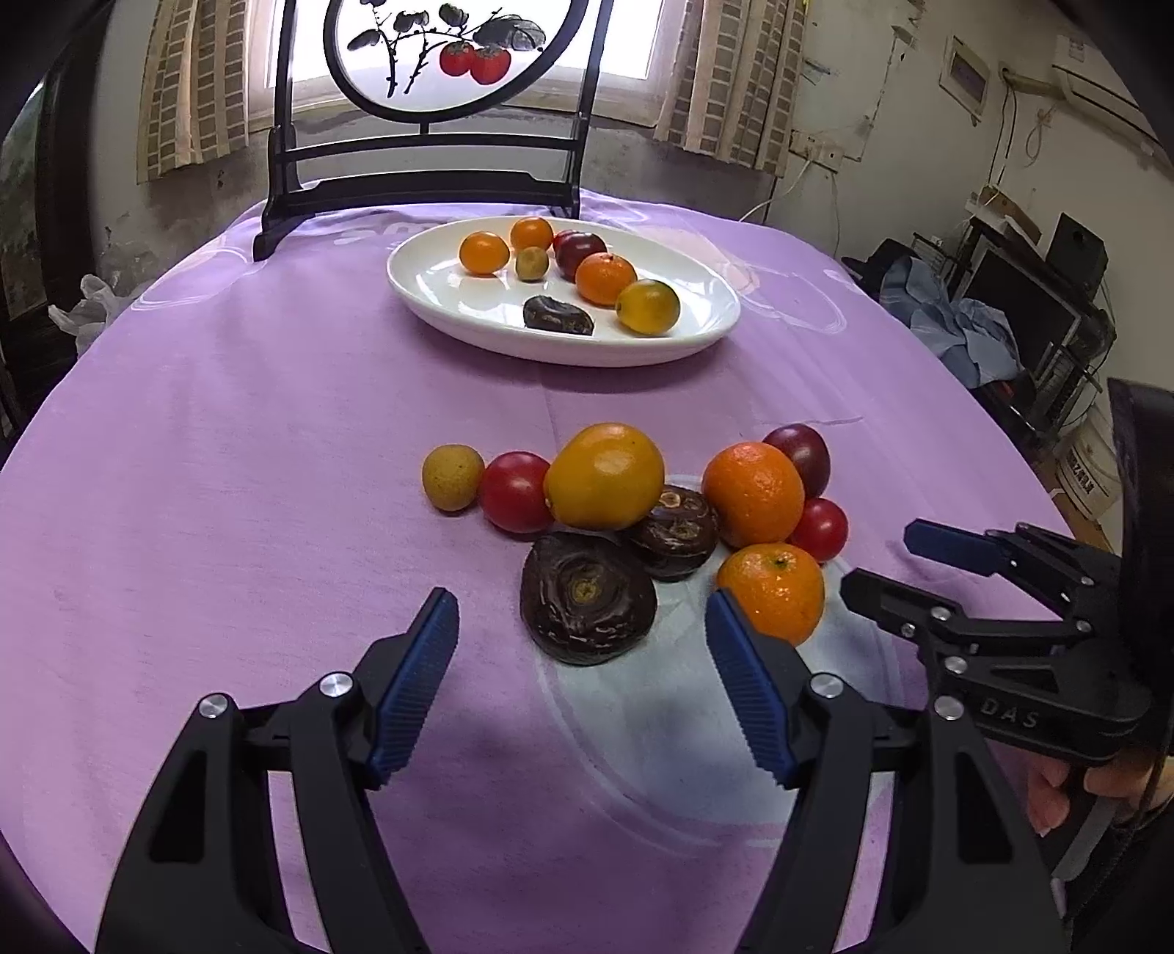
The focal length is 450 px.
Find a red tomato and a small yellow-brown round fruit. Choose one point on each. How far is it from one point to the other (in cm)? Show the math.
Red tomato: pixel (511, 494), depth ≈ 16.3 cm
Small yellow-brown round fruit: pixel (454, 468), depth ≈ 16.7 cm
Difference in the image plane ≈ 2.5 cm
Depth difference = 16.7 - 16.3 = 0.4 cm
Straight-line distance = sqrt(difference in the image plane^2 + depth difference^2) = sqrt(2.5^2 + 0.4^2) = 2.5 cm
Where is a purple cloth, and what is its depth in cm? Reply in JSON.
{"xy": [213, 511], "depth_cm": 15.0}
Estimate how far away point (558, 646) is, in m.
0.135
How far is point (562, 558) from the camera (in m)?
0.146
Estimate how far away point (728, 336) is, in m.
0.328
